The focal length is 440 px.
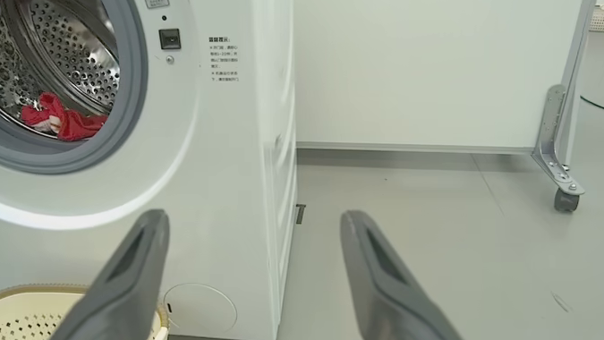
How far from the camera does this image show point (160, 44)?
467mm

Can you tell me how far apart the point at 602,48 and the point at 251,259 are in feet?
7.543

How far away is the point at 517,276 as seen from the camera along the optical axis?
84.6cm

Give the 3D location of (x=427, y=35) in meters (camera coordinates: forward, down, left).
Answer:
(1.030, -0.288, -0.262)

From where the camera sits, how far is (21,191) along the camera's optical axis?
0.561 meters

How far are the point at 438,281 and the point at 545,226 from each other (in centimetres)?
31.5

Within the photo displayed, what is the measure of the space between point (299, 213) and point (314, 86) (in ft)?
1.005

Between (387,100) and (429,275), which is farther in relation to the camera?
(387,100)

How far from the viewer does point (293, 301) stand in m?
0.773

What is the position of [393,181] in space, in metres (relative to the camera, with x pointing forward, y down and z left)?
(1.174, 0.027, -0.226)

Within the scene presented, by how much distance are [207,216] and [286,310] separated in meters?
0.295

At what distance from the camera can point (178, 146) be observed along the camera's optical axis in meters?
0.517

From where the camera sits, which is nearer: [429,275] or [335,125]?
[429,275]

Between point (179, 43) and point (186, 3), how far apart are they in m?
0.043

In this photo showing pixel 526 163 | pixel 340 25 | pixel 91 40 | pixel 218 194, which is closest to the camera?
pixel 218 194

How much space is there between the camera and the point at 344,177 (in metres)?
1.191

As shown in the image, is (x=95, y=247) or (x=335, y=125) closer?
(x=95, y=247)

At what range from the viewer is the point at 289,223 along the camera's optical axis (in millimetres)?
854

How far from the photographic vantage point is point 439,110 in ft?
3.645

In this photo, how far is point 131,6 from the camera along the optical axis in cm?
45.4

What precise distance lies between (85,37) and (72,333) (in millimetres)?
911

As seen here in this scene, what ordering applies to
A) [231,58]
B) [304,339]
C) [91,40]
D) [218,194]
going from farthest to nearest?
[91,40] > [304,339] > [218,194] > [231,58]

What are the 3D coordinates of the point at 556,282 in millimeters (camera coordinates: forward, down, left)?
(835, 200, -448)
